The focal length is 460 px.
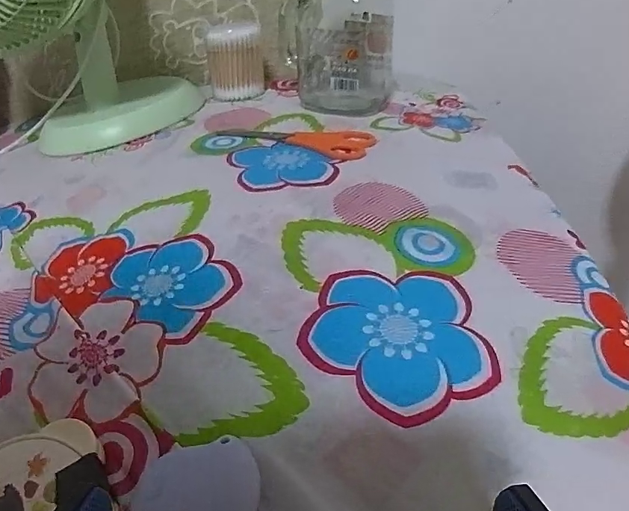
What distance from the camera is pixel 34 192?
0.314 metres

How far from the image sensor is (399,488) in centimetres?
12.9

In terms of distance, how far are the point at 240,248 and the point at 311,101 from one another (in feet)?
0.711

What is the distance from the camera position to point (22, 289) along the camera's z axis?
0.709 feet

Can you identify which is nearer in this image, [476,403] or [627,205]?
[476,403]

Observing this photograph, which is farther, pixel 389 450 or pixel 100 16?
pixel 100 16

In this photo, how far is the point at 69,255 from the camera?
239mm

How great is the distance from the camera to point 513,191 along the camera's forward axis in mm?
289

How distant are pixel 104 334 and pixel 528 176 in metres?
0.293

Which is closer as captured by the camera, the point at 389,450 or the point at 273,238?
the point at 389,450

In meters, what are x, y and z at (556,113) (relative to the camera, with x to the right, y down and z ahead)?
(0.310, -0.201, 0.525)

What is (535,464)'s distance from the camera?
0.133 metres

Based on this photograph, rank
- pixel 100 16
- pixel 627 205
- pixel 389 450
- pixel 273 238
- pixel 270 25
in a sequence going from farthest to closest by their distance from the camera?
pixel 627 205
pixel 270 25
pixel 100 16
pixel 273 238
pixel 389 450

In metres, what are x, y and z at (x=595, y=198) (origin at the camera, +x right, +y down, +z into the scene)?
(0.413, -0.106, 0.592)

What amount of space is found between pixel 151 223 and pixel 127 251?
2.9 centimetres

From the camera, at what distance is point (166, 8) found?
17.99 inches

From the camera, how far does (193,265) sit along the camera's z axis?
0.223 metres

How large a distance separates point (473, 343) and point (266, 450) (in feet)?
0.310

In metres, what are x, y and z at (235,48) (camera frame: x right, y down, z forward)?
(-0.073, -0.206, 0.415)

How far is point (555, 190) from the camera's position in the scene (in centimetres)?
59.1

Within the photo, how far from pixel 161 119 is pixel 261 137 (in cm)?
10.6

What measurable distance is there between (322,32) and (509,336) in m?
0.293

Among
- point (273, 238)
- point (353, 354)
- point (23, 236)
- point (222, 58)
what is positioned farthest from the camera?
point (222, 58)
